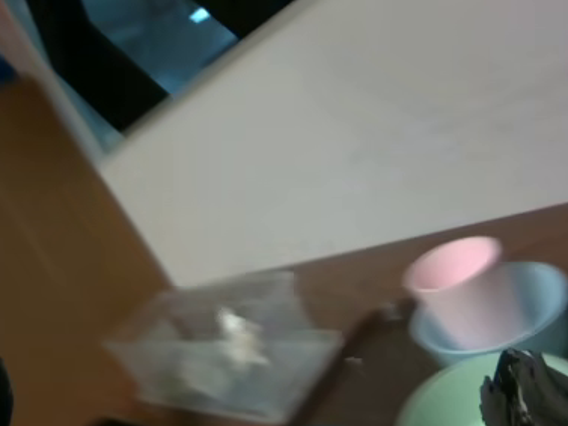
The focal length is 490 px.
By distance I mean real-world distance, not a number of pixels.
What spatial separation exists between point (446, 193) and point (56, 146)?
83.7 cm

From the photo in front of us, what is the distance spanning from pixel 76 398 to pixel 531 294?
2.596 feet

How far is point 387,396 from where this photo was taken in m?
0.449

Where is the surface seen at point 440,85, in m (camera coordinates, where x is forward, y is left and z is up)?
(0.608, -0.187, 0.154)

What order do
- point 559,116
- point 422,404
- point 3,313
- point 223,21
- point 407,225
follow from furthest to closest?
1. point 3,313
2. point 223,21
3. point 407,225
4. point 559,116
5. point 422,404

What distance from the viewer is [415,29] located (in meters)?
0.592

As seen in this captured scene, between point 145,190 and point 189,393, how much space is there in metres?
0.564

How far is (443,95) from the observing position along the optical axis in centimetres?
61.2

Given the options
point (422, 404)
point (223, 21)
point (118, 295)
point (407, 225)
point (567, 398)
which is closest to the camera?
point (567, 398)

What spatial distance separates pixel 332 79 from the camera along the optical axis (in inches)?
26.85

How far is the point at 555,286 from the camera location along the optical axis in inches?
15.57

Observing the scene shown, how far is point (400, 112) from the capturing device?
0.653m

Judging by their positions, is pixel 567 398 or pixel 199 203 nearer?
pixel 567 398

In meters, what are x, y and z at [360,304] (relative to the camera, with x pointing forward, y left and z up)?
(0.640, -0.097, -0.118)

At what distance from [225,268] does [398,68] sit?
58.3 cm

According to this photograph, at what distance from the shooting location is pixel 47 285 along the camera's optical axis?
3.199 feet

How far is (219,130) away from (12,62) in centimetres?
56.2

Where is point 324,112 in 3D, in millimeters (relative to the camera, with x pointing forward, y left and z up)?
(716, -57, 146)

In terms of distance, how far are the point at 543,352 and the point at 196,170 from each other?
0.694 m

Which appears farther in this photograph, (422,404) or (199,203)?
(199,203)

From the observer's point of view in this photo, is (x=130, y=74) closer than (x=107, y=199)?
Yes

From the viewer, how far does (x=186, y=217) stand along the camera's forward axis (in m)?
1.028

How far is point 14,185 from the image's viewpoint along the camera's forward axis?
97.6cm
